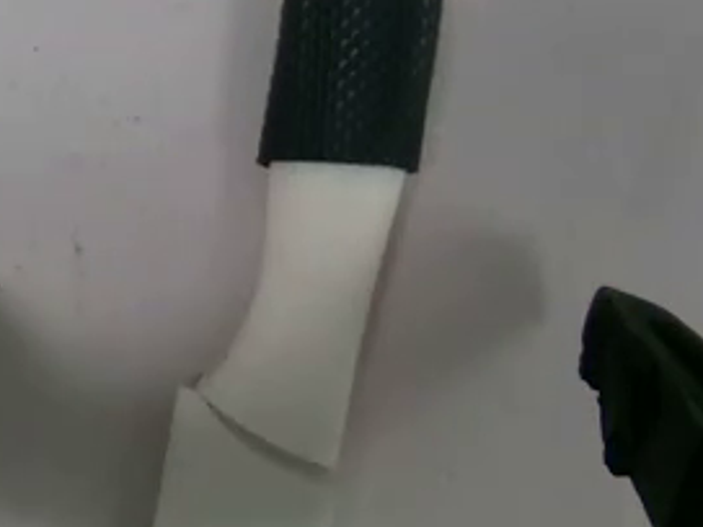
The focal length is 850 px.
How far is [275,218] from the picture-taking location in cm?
12.9

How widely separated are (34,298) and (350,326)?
51mm

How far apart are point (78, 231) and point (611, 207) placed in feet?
0.281

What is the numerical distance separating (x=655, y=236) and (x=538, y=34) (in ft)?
0.125

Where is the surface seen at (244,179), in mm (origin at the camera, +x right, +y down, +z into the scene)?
(-17, -13, 134)

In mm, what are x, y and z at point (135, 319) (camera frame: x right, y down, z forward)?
(-35, 9, 134)

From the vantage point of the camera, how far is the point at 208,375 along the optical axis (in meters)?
0.134

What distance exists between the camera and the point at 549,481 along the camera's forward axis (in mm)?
152

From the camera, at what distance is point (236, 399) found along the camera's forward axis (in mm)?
130

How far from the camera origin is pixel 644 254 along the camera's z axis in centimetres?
14.8

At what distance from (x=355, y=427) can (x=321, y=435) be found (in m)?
0.011

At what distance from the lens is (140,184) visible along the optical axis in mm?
131

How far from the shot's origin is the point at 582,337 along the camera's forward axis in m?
0.143

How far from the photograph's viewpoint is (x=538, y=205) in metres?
0.143

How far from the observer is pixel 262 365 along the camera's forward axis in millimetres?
129

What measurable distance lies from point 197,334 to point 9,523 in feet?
0.157

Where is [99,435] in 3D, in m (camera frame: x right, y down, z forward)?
(-0.043, 0.029, 0.137)

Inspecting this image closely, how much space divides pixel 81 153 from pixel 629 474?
0.300 ft
